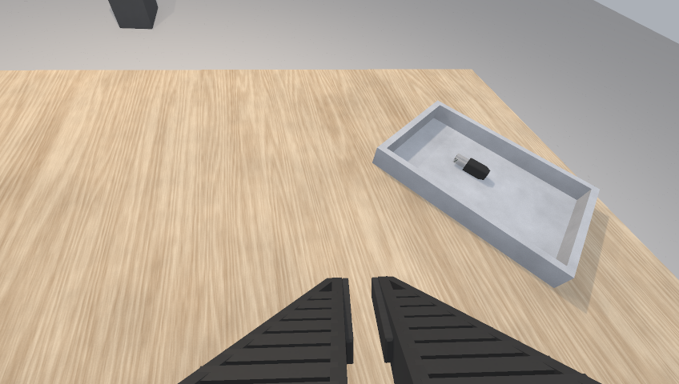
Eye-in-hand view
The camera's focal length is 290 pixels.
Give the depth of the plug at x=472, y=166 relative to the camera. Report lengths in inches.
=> 13.4 inches
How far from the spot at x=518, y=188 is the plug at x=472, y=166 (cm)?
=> 6.5 centimeters
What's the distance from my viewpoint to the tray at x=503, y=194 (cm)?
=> 33.7 centimeters
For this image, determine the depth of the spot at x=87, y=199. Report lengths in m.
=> 0.261 meters
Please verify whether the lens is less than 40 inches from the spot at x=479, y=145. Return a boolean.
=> true
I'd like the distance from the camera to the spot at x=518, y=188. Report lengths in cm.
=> 34.7 centimeters
